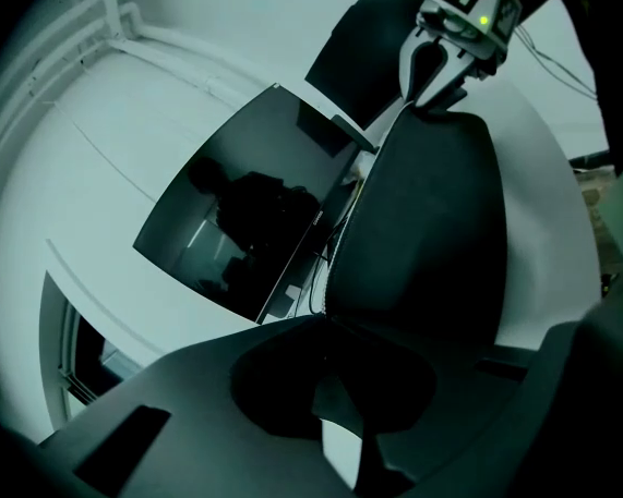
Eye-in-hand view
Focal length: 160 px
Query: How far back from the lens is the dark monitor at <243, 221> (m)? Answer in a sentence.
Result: The range from the camera to the dark monitor at <243, 221> is 0.372 metres.
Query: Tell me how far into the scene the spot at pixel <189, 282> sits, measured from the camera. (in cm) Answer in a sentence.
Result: The camera is separated from the spot at pixel <189, 282> by 33.0 centimetres.
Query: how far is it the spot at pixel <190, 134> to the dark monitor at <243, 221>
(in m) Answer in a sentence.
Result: The distance of the spot at pixel <190, 134> from the dark monitor at <243, 221> is about 0.544 metres.
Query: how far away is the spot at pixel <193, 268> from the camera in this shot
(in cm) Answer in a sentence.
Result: The z-distance from the camera to the spot at pixel <193, 268> is 33.4 centimetres.
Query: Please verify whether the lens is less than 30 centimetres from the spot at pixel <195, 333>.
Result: no
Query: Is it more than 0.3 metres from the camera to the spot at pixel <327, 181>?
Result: yes
